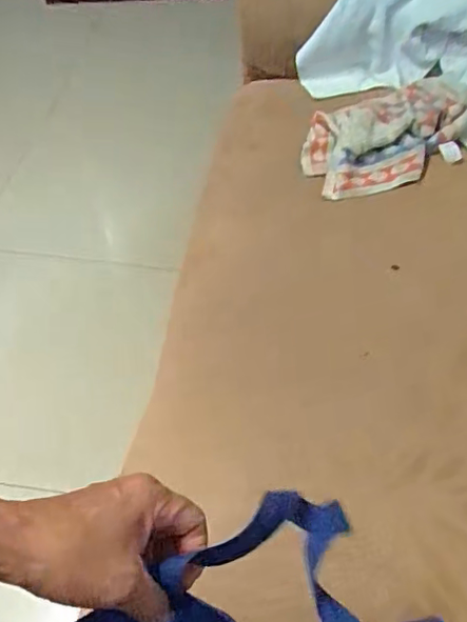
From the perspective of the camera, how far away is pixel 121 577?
0.318m

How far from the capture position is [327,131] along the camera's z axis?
1.165 meters

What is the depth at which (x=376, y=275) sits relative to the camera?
99.4 centimetres

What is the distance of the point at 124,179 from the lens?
1.700 meters

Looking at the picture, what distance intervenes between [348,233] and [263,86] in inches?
18.93

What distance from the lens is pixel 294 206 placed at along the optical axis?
1.113 metres

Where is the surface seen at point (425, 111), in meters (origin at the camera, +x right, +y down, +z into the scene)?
(0.365, -0.378, 1.168)

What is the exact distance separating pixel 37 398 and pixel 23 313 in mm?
251

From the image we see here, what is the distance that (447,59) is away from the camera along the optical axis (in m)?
1.235

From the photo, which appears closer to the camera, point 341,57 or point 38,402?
point 341,57

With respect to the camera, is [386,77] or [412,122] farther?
[386,77]

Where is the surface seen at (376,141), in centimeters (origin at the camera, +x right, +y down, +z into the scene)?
(26.5, -31.1, 113.4)

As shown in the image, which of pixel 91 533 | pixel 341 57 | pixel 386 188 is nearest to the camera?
pixel 91 533

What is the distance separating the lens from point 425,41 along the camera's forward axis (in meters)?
1.230

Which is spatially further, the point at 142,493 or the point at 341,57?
the point at 341,57

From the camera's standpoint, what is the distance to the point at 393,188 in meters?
1.099

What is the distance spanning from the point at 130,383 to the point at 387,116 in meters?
0.997

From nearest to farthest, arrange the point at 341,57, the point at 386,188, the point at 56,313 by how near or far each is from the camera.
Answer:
the point at 386,188 → the point at 341,57 → the point at 56,313

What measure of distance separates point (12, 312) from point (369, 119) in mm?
1089

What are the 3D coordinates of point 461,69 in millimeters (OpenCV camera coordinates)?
(457, -481, 1239)

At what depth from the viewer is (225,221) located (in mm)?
1171

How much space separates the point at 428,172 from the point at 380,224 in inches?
6.23

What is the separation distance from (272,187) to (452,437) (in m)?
0.591
